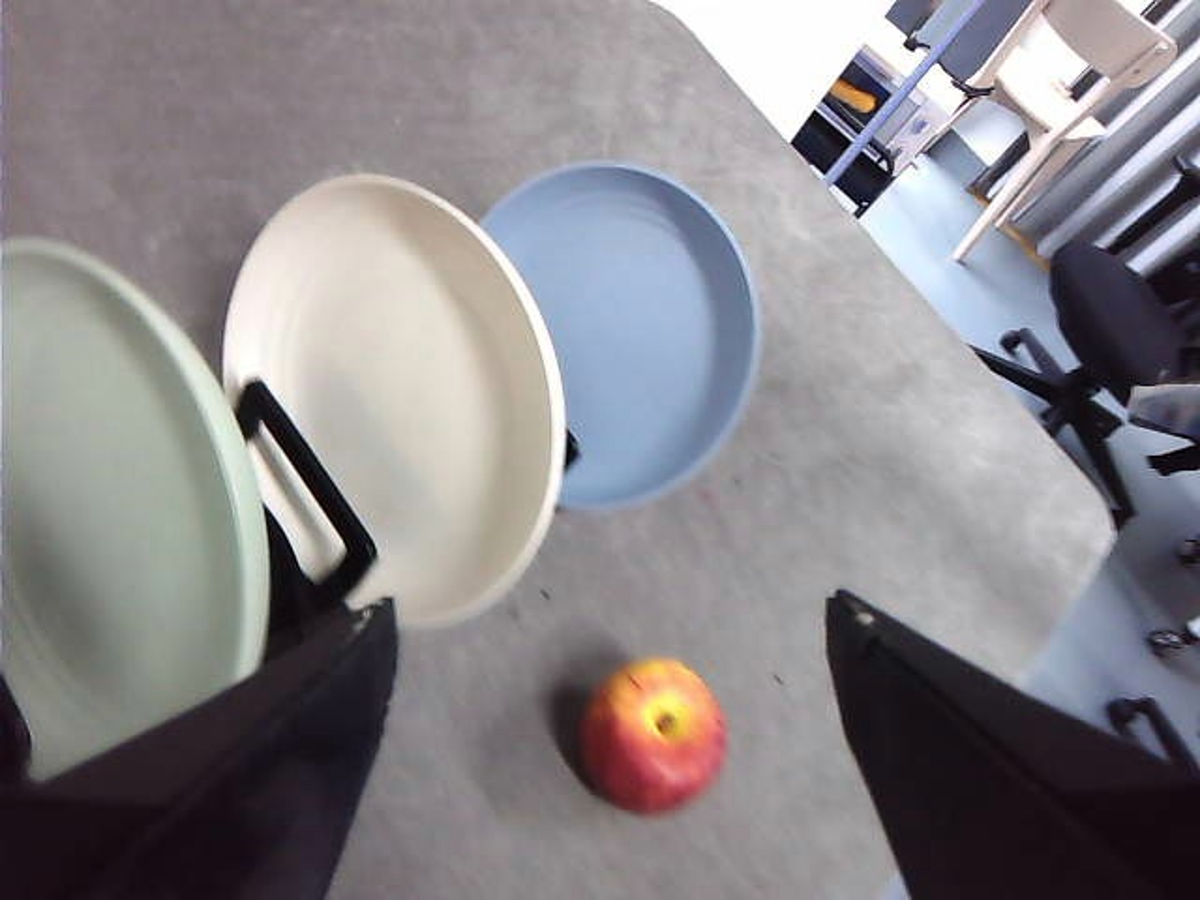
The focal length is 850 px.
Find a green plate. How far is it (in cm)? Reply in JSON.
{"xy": [105, 509], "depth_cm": 33.0}
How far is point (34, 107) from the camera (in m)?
0.528
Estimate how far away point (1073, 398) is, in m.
2.409
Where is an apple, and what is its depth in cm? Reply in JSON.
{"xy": [651, 734], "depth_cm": 42.1}
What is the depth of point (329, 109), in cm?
65.4
